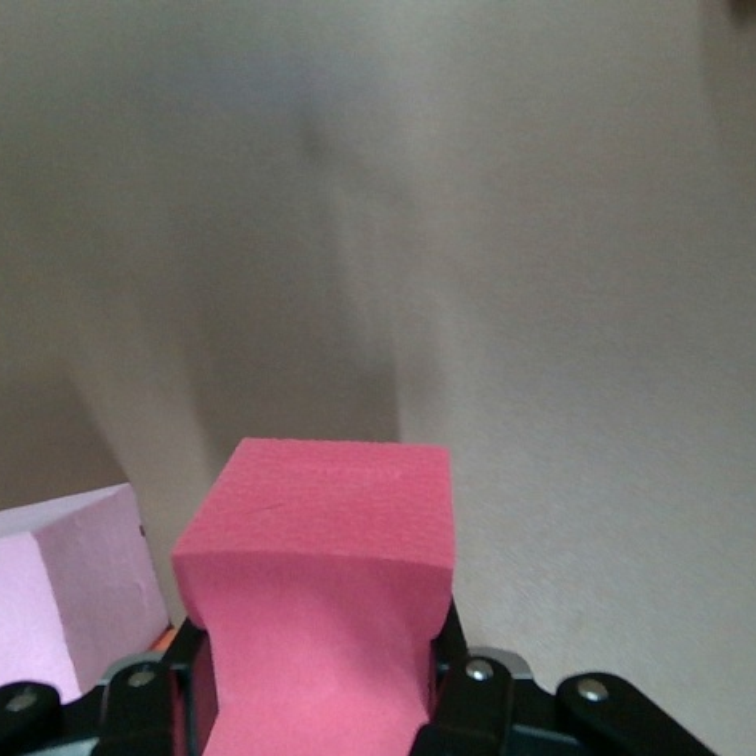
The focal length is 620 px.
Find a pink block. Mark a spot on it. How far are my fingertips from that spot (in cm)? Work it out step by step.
Where the fingertips would meet: pixel (326, 612), depth ≈ 16.4 cm
Pink block: pixel (311, 559), depth ≈ 12.3 cm
Ahead = object depth − fingertip depth = 12.3 − 16.4 = -4.1 cm
Right of the fingertips ≈ 0.0 cm
Down from the fingertips ≈ -2.5 cm
Distance = √(ahead² + right² + down²) = √((-4.1)² + 0.0² + (-2.5)²) = 4.8 cm
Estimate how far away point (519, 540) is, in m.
0.232
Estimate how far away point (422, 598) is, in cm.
12.5
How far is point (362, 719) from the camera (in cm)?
13.5
